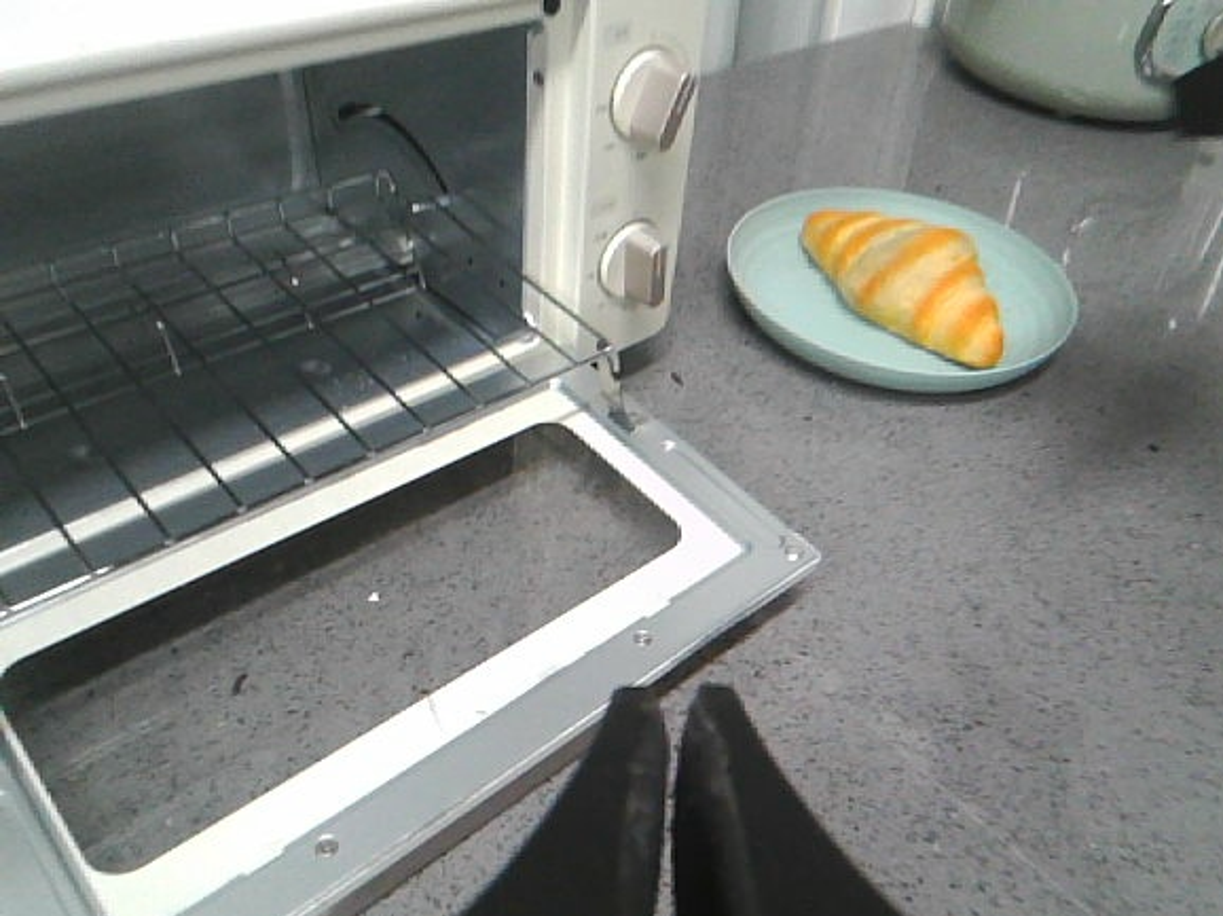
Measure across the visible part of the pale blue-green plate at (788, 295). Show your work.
Physical span ≈ 19.9 cm
Edges: (729, 257), (1072, 325)
Span in pixels = sqrt((1072 - 729)^2 + (325 - 257)^2) = 350 px
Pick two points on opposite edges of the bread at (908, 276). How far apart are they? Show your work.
Physical span ≈ 6.5 cm
Edges: (883, 327), (933, 226)
Span in pixels = sqrt((933 - 883)^2 + (327 - 226)^2) = 113 px
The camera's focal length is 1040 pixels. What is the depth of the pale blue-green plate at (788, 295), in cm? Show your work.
Distance from the camera = focal length * physical span / span in pixels = 1040 * 19.9 / 350 = 59.1 cm
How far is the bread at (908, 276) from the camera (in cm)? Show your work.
Distance from the camera = focal length * physical span / span in pixels = 1040 * 6.5 / 113 = 59.8 cm
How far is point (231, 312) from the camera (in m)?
0.465
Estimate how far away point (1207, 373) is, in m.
0.594
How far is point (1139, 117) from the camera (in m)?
0.845
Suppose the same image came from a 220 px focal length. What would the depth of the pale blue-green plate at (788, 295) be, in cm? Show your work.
Distance from the camera = focal length * physical span / span in pixels = 220 * 19.9 / 350 = 12.5 cm
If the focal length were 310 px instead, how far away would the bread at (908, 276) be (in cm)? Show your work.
Distance from the camera = focal length * physical span / span in pixels = 310 * 6.5 / 113 = 17.8 cm
